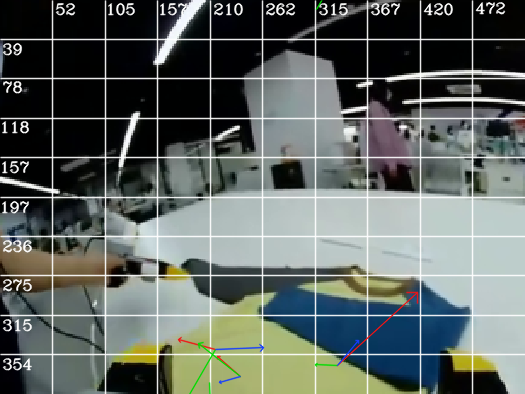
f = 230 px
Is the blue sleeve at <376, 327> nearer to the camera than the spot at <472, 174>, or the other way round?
The blue sleeve at <376, 327> is closer to the camera.
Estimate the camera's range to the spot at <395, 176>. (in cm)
Its depth is about 162.7 centimetres.
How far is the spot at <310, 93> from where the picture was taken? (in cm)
I'd estimate 306.6 centimetres.
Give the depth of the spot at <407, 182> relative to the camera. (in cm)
The camera is 162.7 centimetres from the spot at <407, 182>.
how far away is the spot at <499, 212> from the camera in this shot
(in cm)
45.0 centimetres.
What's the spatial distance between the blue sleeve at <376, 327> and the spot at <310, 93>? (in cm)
Around 330.9 centimetres.
